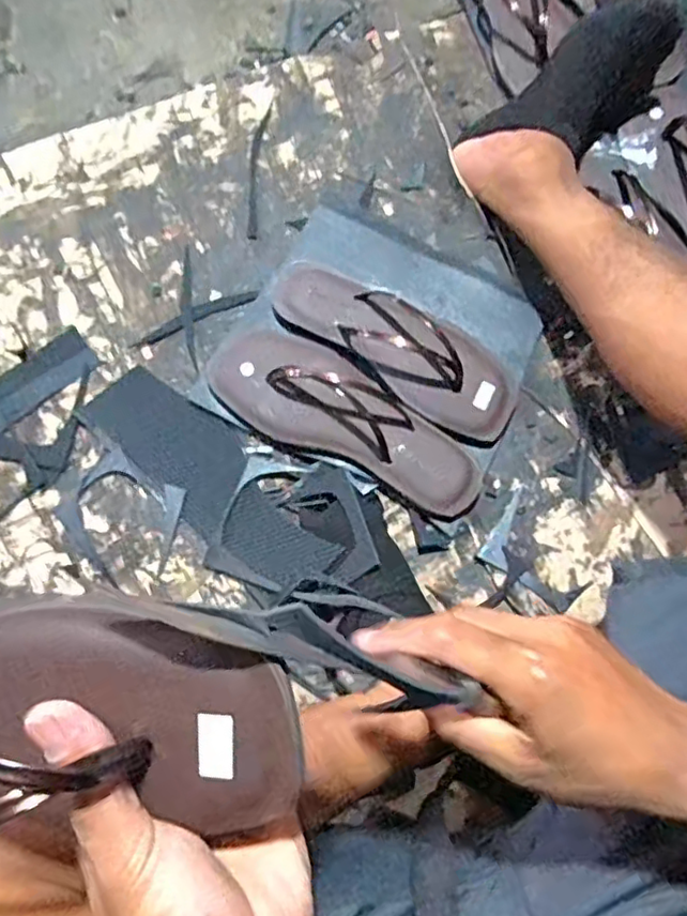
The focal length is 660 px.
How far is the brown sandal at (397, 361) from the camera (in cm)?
59.7
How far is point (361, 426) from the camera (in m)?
0.569
